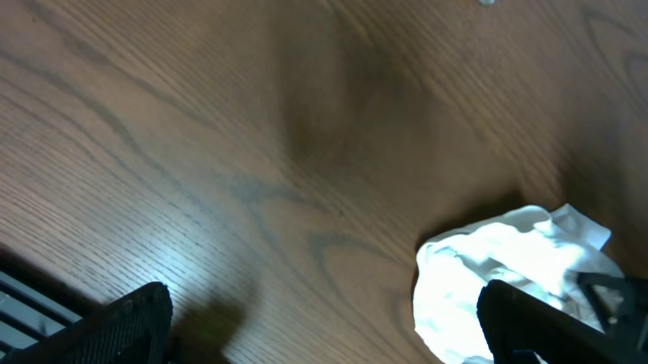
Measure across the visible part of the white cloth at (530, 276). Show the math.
Real size ≈ 20.5 cm
Edges: (413, 311), (606, 255)
Apparent size = √((606 - 413)² + (311 - 255)²) = 201 px
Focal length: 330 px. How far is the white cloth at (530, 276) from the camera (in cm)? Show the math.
Distance from the camera = focal length × real size / apparent size = 330 × 20.5 / 201 = 33.7 cm
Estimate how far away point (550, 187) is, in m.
0.43
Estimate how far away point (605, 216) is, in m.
0.45
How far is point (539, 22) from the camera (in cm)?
42.7
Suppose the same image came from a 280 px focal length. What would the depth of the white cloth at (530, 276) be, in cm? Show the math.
Distance from the camera = focal length × real size / apparent size = 280 × 20.5 / 201 = 28.6 cm
